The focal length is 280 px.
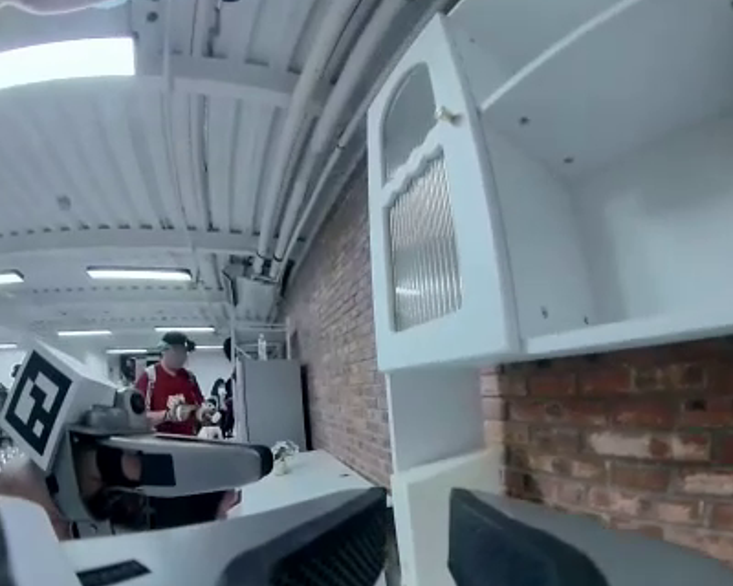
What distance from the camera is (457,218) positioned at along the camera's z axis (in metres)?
0.33

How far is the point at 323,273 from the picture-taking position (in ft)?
6.90

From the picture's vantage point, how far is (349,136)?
4.759 ft

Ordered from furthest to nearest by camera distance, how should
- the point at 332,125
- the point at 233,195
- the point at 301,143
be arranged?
the point at 233,195, the point at 301,143, the point at 332,125

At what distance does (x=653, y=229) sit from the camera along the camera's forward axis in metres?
0.29

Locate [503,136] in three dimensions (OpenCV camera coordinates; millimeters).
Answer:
(180, -227, 347)

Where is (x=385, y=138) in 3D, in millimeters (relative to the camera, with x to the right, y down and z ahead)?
(33, -336, 585)

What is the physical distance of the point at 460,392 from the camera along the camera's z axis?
0.54m

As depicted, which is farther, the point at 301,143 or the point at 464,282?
the point at 301,143

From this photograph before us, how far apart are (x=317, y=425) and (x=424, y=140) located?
2.15 meters

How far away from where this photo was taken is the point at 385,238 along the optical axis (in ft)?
1.68

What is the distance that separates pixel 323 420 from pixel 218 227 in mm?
2302

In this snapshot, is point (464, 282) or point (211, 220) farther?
point (211, 220)

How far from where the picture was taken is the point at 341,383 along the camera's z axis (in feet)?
5.24

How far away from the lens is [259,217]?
111.32 inches

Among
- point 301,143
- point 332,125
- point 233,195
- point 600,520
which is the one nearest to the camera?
point 600,520

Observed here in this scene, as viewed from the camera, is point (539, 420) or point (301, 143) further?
point (301, 143)

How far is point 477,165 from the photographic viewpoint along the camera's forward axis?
0.31m

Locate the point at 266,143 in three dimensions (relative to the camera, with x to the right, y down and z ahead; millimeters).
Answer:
(-724, -1077, 1938)

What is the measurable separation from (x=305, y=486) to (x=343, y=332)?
0.86 metres

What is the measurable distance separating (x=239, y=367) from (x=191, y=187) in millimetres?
1586

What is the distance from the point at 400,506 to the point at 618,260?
22.32 inches

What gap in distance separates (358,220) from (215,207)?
1813 mm
